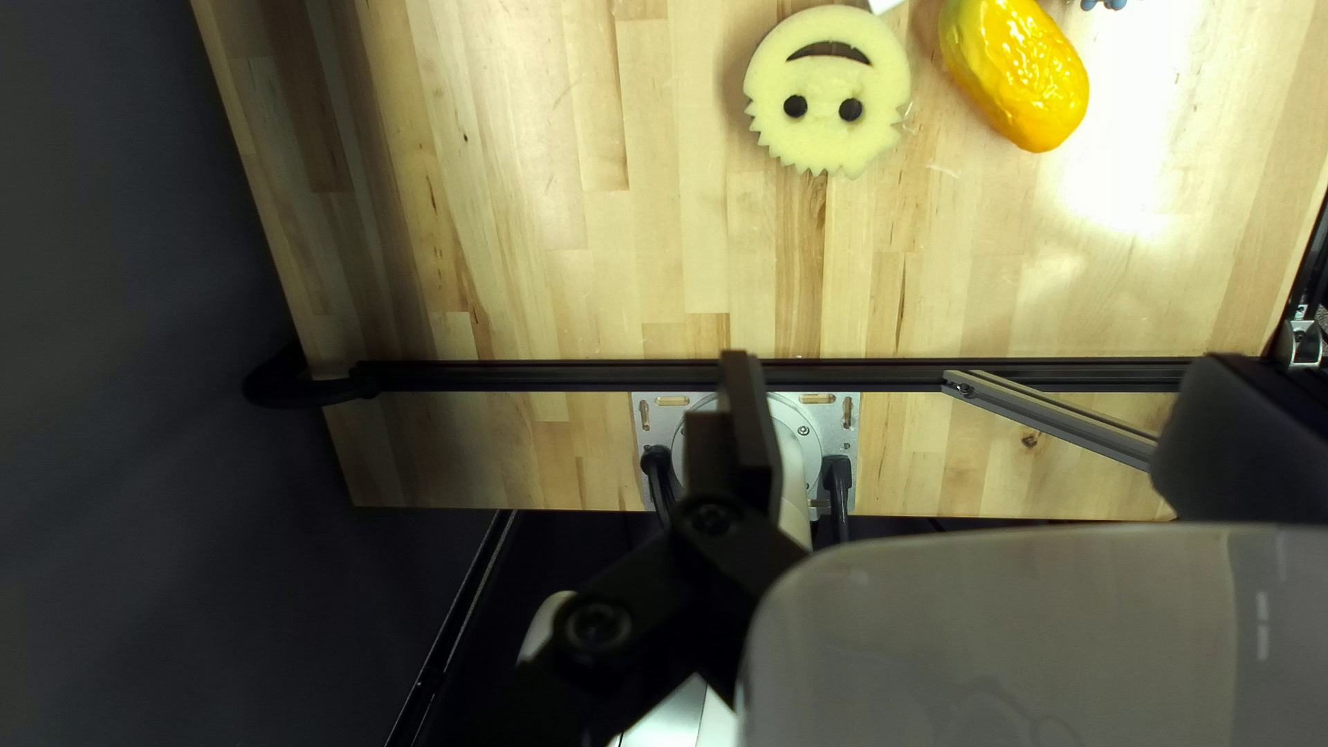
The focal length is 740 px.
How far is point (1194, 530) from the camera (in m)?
0.081
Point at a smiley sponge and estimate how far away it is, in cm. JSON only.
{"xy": [827, 68], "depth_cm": 45.3}
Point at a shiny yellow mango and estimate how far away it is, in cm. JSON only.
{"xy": [1012, 58], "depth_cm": 42.8}
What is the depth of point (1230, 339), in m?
0.540
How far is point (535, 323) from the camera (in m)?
0.598
